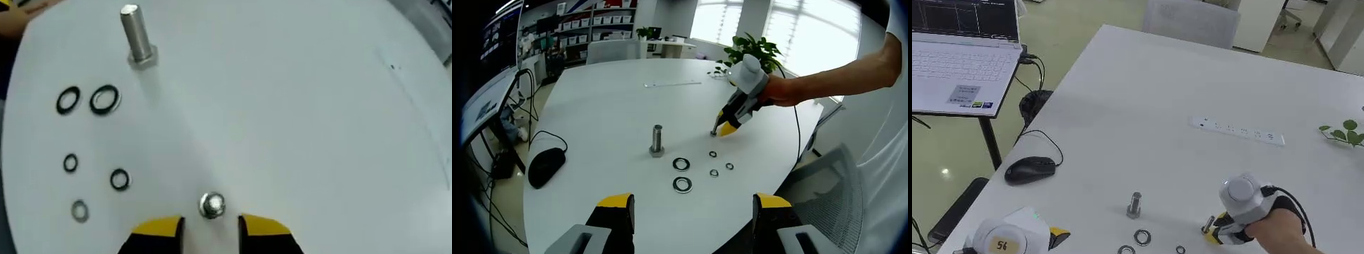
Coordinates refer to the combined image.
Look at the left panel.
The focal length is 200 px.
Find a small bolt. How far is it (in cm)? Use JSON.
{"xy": [212, 204], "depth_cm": 14.0}
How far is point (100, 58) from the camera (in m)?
0.207
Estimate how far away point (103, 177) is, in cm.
14.9
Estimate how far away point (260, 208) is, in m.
0.140
